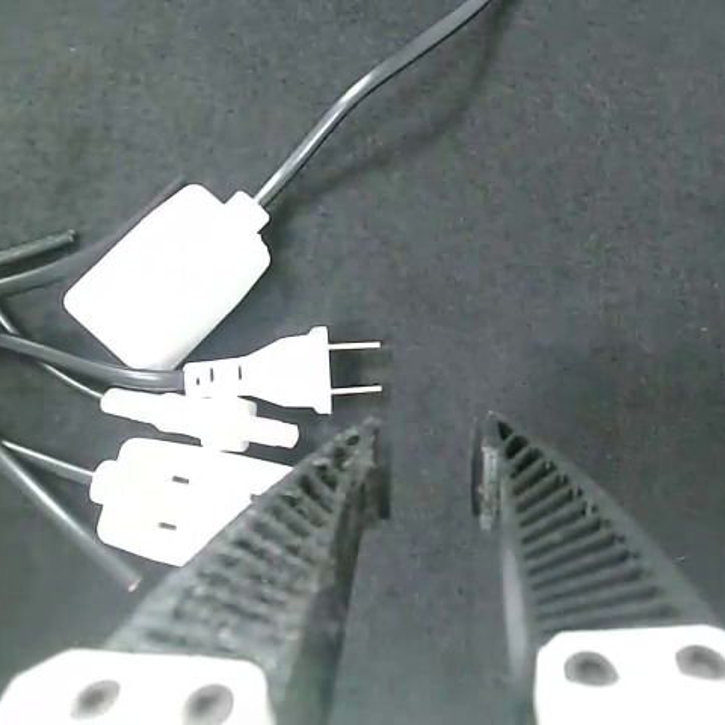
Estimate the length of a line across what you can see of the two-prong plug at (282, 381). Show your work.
Real span ~ 1.8 cm
Edges: (282, 339), (282, 407)
Apparent span = 407 - 339 = 68 px
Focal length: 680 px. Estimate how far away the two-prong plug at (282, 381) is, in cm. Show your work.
Depth = focal length * real span / apparent span = 680 * 1.8 / 68 = 18.0 cm
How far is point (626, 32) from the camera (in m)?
0.219
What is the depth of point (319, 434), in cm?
19.5
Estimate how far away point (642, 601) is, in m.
0.087
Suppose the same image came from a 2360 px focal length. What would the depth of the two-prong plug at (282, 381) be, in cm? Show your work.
Depth = focal length * real span / apparent span = 2360 * 1.8 / 68 = 62.5 cm
